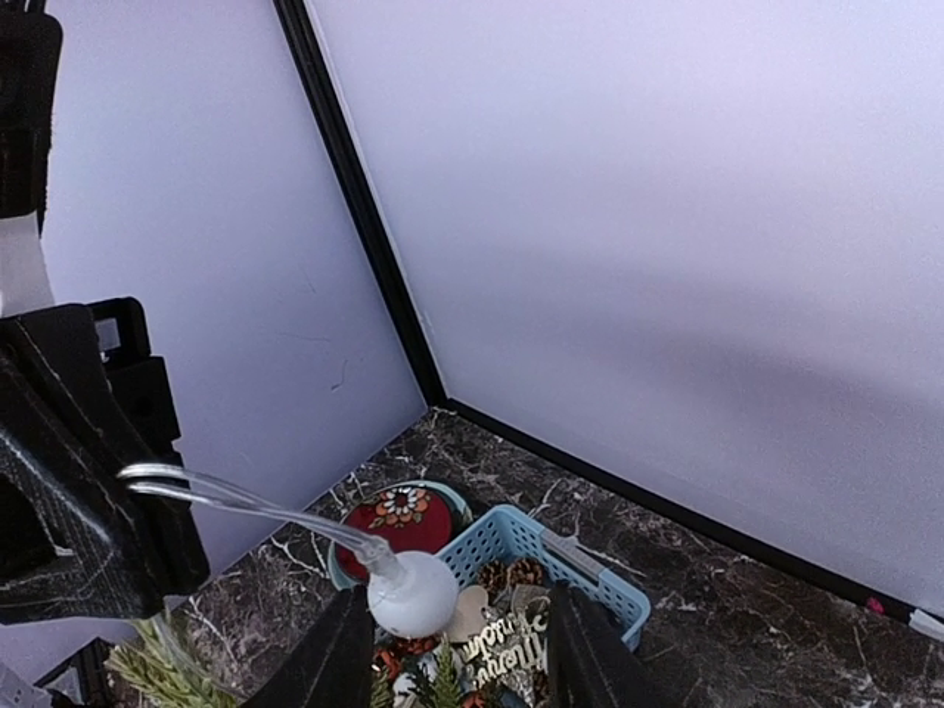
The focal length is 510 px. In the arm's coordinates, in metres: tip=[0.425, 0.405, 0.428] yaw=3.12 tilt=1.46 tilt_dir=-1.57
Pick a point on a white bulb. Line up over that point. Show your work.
White bulb: at (415, 605)
Going straight down, the gripper lands at: (460, 611)
Error right in the image ≈ -0.002 m
Error up in the image ≈ -0.010 m
Image right, in the arm's axes = (cos(yaw), sin(yaw)) = (cos(3.12), sin(3.12)) = (-1.000, 0.022)
Image up, in the arm's axes = (-sin(yaw), cos(yaw)) = (-0.022, -1.000)
Move = error right × image right + error up × image up = -0.002 × (-1.000, 0.022) + (-0.010) × (-0.022, -1.000) = (0.002, 0.010) m
Goal = tip + move = (0.425, 0.405) + (0.002, 0.010) = (0.427, 0.415) m
Distance to move = √(0.002² + 0.010²) = 0.010 m
Lined up before the move (within 0.02 m)? 0.010 < 0.02, so yes
